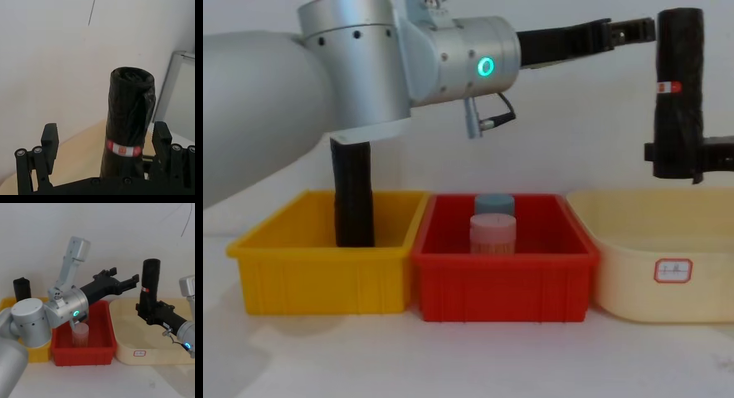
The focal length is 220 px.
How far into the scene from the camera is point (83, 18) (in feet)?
1.22

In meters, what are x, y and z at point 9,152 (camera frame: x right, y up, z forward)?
(-0.140, -0.088, 0.351)

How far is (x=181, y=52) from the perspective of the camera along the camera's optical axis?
0.74 metres

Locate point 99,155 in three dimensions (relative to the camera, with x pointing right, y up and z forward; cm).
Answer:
(0.5, -15.0, 57.0)

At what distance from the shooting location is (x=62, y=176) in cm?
47.5

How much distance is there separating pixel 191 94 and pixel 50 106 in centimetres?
52.2

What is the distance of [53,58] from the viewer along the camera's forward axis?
14.10 inches

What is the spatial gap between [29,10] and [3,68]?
82 mm

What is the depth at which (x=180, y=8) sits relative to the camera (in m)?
0.67

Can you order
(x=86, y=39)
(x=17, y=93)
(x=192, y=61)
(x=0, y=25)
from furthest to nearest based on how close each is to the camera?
(x=192, y=61), (x=86, y=39), (x=17, y=93), (x=0, y=25)

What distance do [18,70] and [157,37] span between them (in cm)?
42.8

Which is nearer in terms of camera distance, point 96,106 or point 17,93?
point 17,93

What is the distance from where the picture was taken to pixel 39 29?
31.5 cm

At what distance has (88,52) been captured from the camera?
415 millimetres

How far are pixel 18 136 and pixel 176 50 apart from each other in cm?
62.5

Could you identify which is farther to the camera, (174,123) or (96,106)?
(174,123)

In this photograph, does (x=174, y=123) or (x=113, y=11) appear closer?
(x=113, y=11)

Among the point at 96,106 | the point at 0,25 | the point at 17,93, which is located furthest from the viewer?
the point at 96,106

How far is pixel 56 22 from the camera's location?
13.10 inches

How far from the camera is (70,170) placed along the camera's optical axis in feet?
1.63

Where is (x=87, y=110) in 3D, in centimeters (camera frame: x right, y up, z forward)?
(-2.2, -3.0, 49.5)

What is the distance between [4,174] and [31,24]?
0.774ft

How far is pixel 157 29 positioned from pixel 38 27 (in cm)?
37.9
